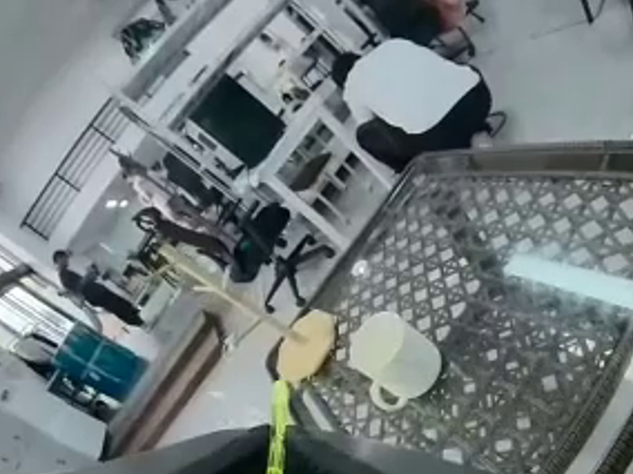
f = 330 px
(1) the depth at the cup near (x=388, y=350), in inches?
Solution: Around 14.2 in.
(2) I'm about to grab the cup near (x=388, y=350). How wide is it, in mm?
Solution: It's about 110 mm across.
